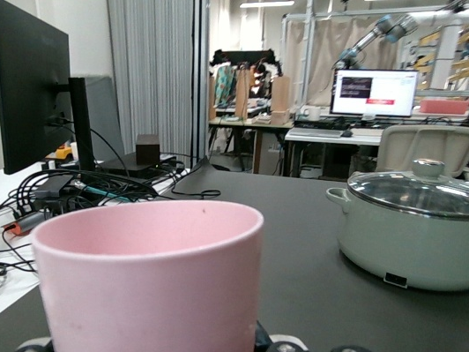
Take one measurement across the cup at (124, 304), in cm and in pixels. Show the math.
Real span: about 6.0 cm
Endpoints: (44, 304), (257, 304)
Apparent span = 257 - 44 = 213 px
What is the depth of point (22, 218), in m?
0.765
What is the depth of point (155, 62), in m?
2.387
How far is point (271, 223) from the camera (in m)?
0.808
